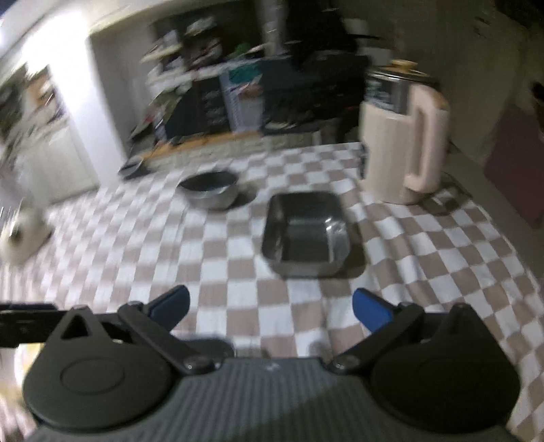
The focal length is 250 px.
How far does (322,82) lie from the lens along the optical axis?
155.9 centimetres

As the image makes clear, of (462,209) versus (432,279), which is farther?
(462,209)

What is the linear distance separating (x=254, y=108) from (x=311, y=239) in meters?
1.727

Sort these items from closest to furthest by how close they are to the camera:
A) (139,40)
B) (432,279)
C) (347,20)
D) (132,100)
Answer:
(432,279), (347,20), (139,40), (132,100)

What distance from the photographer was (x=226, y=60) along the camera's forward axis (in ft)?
5.316

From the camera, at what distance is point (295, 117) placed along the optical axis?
59.24 inches

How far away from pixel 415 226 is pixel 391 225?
0.046 metres

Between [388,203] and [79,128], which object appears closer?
[388,203]

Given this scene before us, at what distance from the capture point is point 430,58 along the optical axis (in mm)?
1652

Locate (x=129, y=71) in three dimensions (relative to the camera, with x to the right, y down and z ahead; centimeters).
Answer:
(-134.6, -151.2, 174.9)

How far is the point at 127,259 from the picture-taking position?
0.394 m

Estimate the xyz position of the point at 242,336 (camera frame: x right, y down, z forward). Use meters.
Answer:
(-0.035, 0.124, 0.279)

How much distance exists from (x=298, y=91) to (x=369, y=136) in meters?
1.503

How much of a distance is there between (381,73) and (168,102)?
77.23 inches

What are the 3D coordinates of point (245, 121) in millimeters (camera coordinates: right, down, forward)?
(-212, -873, 1870)

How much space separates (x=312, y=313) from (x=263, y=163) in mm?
359

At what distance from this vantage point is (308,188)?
1.522 ft

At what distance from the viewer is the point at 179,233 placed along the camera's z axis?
0.424m

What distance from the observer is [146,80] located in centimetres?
185.8

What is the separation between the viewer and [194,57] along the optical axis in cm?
156.3

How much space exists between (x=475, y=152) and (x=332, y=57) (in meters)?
1.603

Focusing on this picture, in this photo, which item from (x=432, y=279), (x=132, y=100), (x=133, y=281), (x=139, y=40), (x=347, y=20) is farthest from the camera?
(x=132, y=100)
